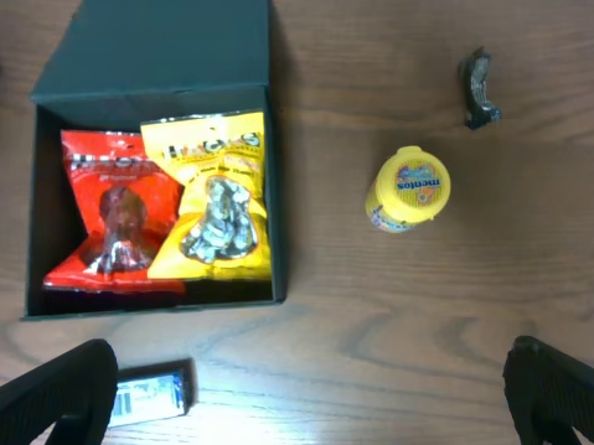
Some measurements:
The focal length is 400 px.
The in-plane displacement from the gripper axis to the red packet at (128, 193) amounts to 158 millimetres to the left and 52 millimetres down.
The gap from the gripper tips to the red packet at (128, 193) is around 304 millimetres.
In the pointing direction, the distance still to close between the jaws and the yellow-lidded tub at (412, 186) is 219 millimetres.
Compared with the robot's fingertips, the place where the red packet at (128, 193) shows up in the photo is higher.
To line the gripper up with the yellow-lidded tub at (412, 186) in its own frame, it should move 78 millimetres to the right and 32 millimetres down.
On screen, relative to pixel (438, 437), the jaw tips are higher.
